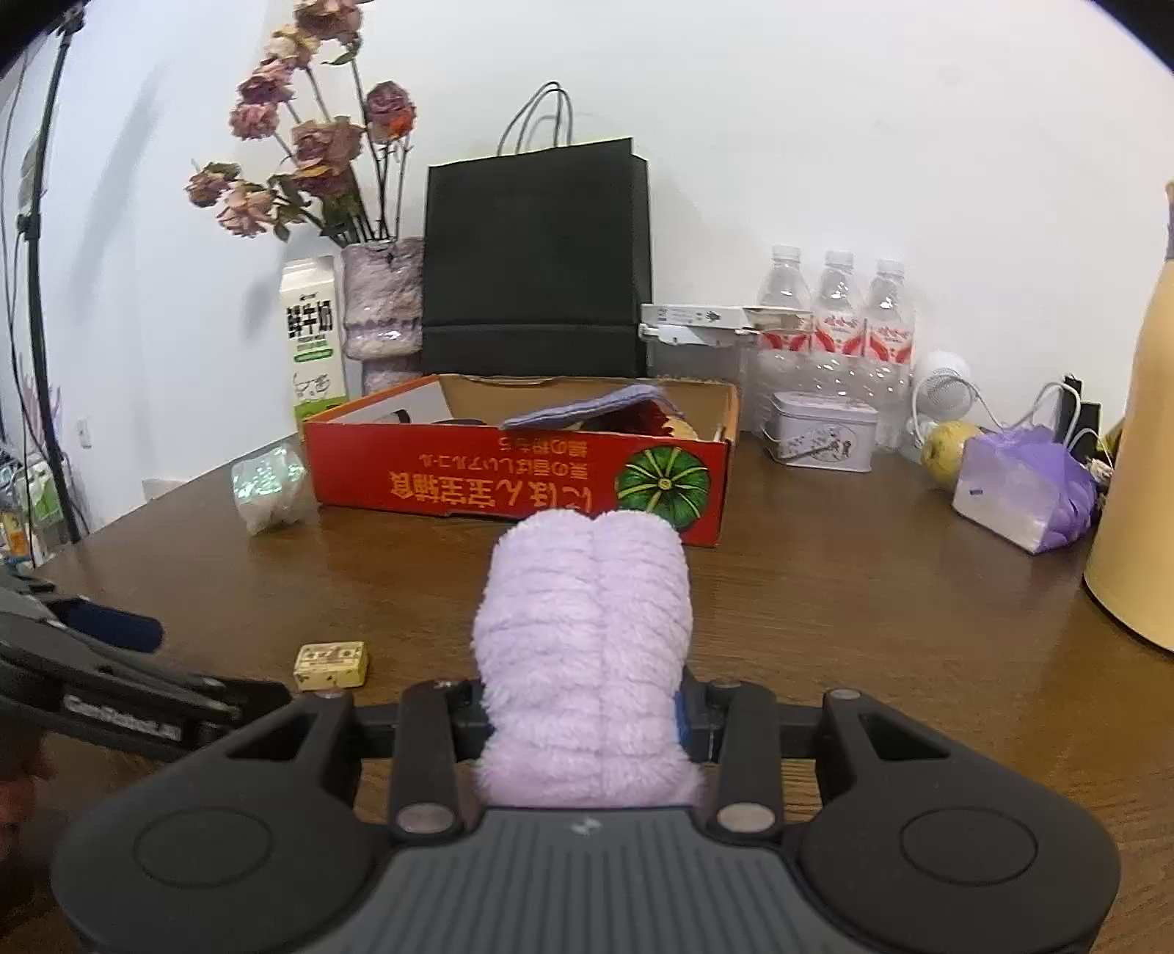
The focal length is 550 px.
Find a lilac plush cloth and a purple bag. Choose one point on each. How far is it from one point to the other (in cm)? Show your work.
Lilac plush cloth: at (585, 617), depth ≈ 9.6 cm
Purple bag: at (1021, 485), depth ≈ 32.7 cm
Gap in the image plane ≈ 34.2 cm
Depth gap = 32.7 − 9.6 = 23.1 cm
Straight-line distance = √(gap in the image plane² + depth gap²) = √(34.2² + 23.1²) = 41.3 cm
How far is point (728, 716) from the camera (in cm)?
8.5
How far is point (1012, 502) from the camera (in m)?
0.336
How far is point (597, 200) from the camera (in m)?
0.471
